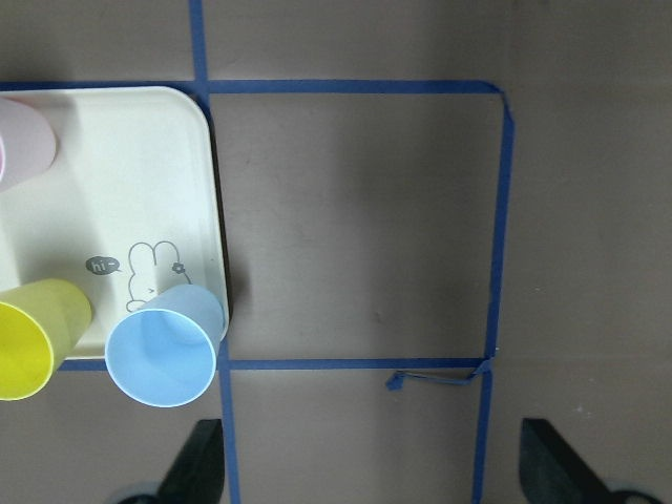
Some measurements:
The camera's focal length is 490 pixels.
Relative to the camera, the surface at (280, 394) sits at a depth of 45 centimetres.
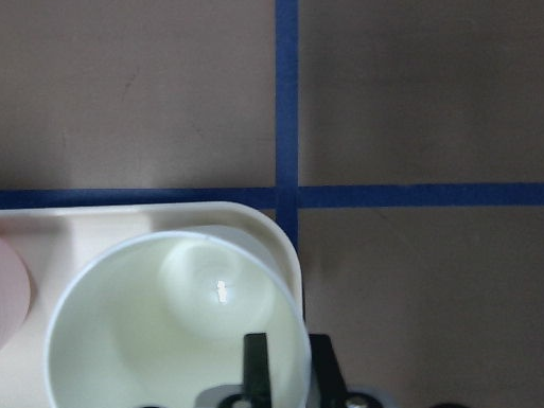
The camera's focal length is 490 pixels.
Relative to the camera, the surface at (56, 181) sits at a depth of 22 centimetres.
